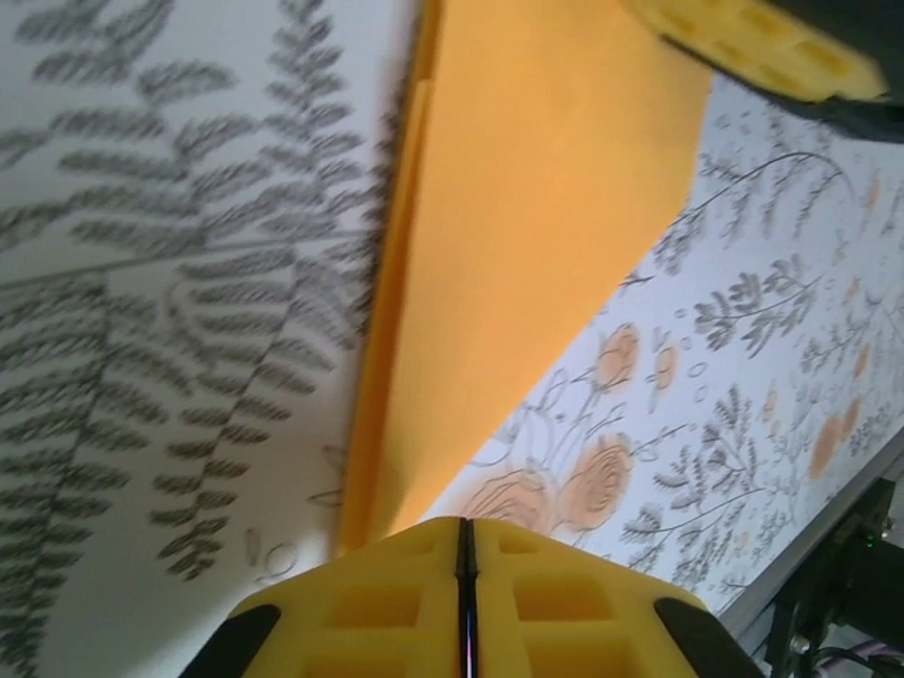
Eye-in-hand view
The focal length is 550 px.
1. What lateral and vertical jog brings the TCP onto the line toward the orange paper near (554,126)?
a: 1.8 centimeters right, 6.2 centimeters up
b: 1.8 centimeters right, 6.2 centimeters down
a
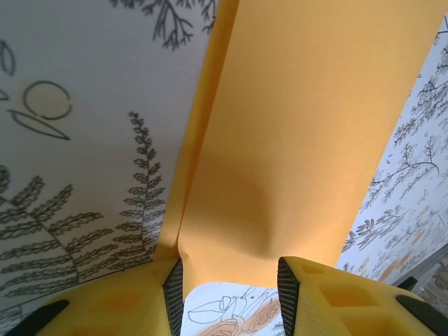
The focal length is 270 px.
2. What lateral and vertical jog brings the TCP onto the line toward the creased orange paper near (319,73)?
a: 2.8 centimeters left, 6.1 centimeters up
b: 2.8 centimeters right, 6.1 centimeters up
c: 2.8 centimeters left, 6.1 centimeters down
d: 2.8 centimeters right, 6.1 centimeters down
b
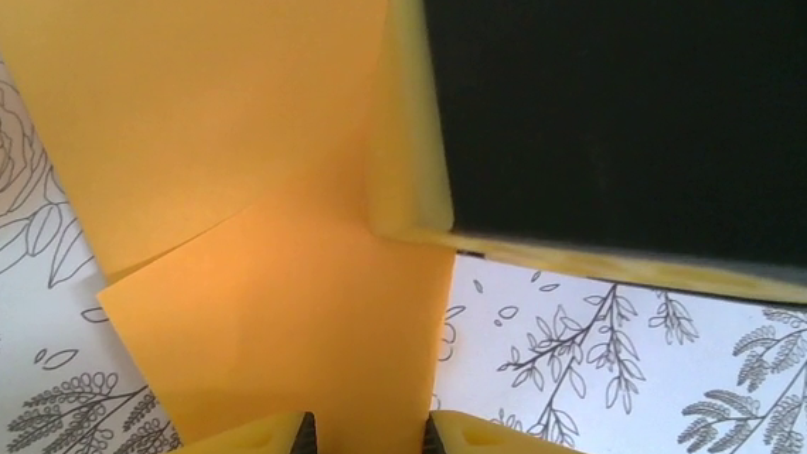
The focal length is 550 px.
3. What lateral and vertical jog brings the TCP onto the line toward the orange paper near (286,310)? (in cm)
1.6 centimeters left, 1.1 centimeters up.
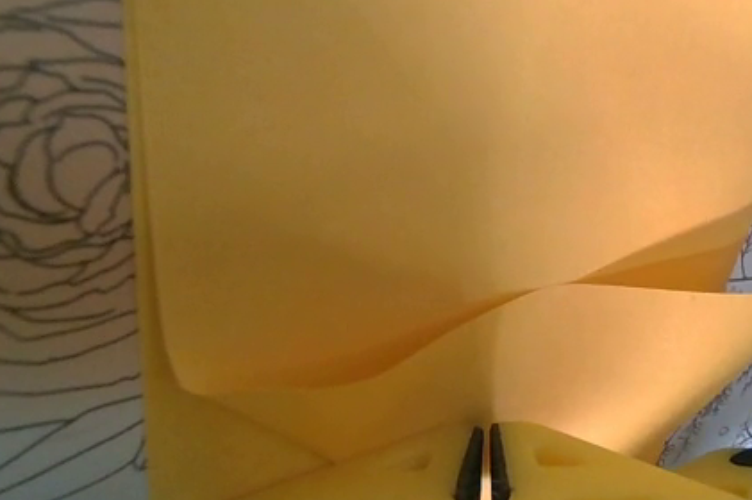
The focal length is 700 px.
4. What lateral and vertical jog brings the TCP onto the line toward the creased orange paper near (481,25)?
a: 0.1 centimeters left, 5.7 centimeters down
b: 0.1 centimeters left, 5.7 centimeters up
b
